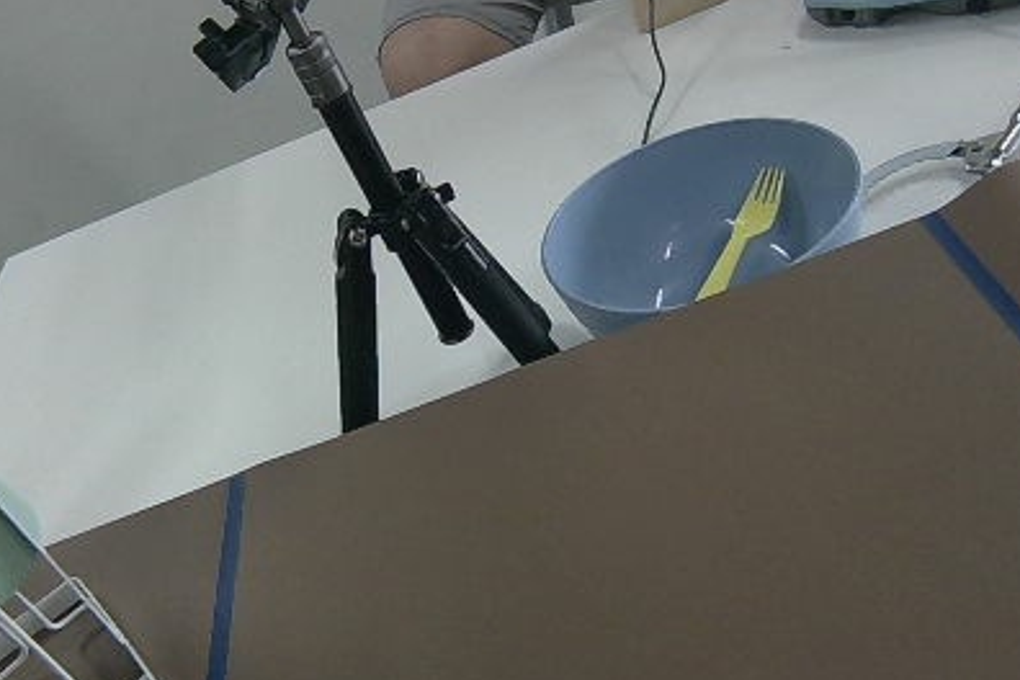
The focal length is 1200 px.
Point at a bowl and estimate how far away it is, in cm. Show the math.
Position in the image: (629, 251)
Edges: (543, 269), (856, 156)
Span in the image = sqrt((856 - 543)^2 + (269 - 156)^2) = 333 px
Actual span ≈ 19.6 cm
Depth = focal length * actual span / span in the image = 1200 * 19.6 / 333 = 70.6 cm
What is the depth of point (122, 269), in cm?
117.6
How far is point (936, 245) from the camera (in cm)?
60.2
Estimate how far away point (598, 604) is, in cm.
50.4
